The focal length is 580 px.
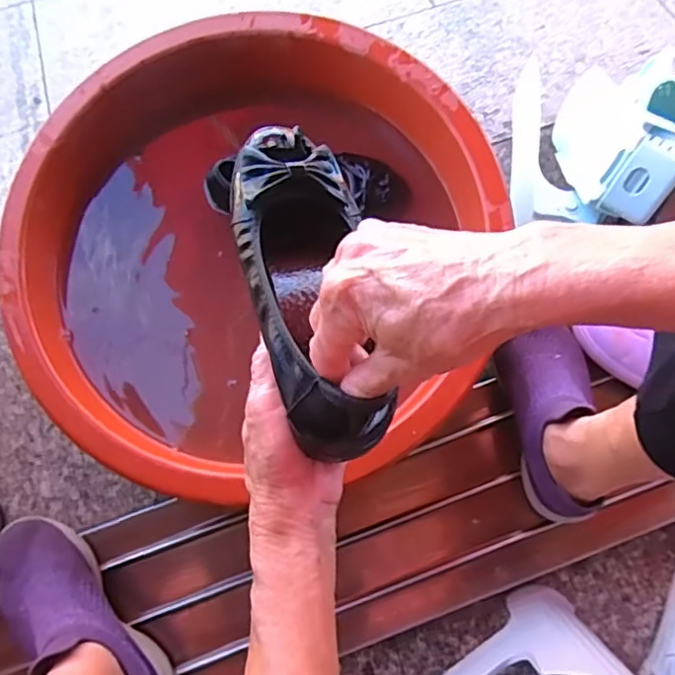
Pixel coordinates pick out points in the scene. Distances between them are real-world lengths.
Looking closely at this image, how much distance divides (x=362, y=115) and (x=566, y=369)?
1.243ft

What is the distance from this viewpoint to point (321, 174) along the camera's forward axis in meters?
0.393

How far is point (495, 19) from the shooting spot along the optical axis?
0.872 metres

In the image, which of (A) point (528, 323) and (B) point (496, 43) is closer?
(A) point (528, 323)

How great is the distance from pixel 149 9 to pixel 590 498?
0.972 m

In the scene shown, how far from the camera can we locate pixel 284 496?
34.2cm

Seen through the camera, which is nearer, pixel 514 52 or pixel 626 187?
pixel 626 187

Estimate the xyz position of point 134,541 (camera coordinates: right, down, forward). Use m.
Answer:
(-0.254, 0.255, 0.730)

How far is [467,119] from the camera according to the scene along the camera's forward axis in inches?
24.69

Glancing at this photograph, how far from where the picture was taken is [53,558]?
0.600m

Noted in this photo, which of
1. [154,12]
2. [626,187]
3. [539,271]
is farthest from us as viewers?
[154,12]

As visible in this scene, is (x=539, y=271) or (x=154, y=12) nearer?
(x=539, y=271)

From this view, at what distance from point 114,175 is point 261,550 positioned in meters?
0.540

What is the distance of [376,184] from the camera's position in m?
0.678

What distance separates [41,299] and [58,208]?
11.2cm

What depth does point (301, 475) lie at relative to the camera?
35.2cm

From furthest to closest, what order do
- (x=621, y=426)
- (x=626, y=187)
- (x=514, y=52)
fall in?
(x=514, y=52) → (x=626, y=187) → (x=621, y=426)

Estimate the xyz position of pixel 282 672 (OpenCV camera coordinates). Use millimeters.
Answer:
(-28, 171, 297)

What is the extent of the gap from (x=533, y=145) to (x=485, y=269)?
0.514 meters

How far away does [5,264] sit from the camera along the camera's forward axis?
0.630m

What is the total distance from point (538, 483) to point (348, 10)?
29.60 inches

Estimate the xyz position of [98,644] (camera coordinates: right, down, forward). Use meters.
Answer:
(-0.221, 0.284, 0.537)

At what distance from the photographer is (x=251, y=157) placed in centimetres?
39.5
